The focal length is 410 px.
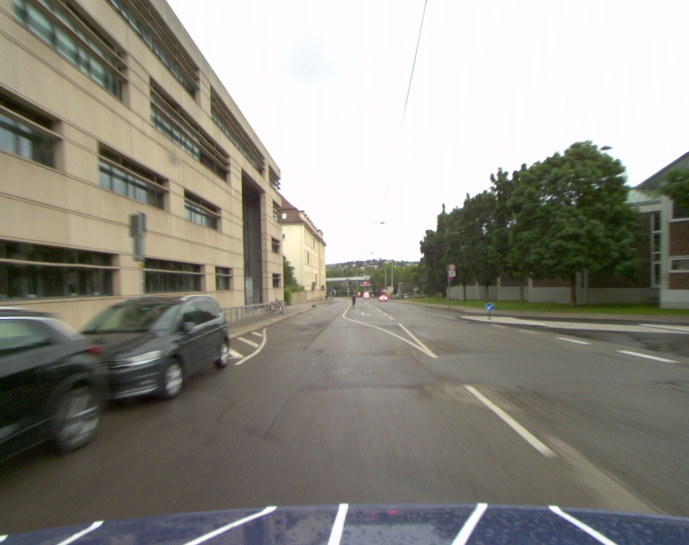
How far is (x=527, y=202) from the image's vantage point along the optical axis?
31.6m

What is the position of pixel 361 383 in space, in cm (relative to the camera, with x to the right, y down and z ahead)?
(38, 245, 880)

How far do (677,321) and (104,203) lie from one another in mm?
28129

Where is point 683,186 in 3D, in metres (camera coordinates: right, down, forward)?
(17.68, -4.41, 21.59)

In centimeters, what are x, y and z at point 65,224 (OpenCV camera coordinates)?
(-925, -158, 1377)

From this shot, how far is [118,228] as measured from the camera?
1681cm

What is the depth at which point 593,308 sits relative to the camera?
3414 centimetres

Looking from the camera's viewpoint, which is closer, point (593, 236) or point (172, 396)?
point (172, 396)

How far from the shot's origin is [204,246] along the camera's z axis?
86.1 ft

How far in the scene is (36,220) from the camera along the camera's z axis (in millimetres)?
12550

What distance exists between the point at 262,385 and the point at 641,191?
41.0 metres

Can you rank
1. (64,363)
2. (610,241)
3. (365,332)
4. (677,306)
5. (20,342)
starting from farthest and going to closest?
(610,241), (677,306), (365,332), (64,363), (20,342)

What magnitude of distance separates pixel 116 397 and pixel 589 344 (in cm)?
1507

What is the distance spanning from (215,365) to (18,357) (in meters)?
5.44

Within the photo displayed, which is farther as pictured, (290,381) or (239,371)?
(239,371)

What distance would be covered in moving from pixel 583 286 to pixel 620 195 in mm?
10539

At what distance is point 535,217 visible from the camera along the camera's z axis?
30.6 m

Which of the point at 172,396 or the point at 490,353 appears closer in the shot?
the point at 172,396

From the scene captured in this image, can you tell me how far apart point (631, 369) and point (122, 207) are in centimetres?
1847

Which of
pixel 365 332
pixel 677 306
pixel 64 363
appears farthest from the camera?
pixel 677 306

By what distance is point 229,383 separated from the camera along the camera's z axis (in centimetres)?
815

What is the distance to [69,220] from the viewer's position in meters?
14.0

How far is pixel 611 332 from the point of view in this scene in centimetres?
1865
